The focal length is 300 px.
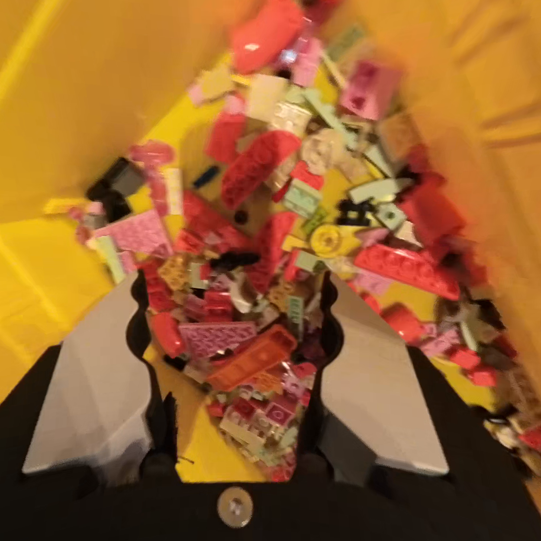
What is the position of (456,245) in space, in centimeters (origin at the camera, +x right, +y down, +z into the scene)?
(7.9, -0.9, 14.1)

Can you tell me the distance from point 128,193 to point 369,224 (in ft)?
0.427

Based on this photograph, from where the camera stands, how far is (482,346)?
0.159 meters

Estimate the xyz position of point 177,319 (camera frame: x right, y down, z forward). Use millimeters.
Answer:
(-61, 33, 185)

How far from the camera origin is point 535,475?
16.8 centimetres

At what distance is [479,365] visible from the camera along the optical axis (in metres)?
0.164

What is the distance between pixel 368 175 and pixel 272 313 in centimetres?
8.2

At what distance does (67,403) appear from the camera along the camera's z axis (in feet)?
0.207

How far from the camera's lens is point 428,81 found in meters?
0.110

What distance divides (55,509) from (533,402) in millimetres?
206

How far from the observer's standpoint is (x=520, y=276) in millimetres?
117

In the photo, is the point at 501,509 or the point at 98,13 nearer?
the point at 501,509

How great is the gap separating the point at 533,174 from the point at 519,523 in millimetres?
78

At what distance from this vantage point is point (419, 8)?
9.6 cm

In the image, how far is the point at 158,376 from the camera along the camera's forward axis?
185 millimetres

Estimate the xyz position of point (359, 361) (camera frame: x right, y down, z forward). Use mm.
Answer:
(24, 27, 85)

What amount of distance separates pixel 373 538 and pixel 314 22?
16.6 cm

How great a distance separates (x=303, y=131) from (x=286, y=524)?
14.5 centimetres

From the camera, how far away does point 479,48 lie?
0.082 metres
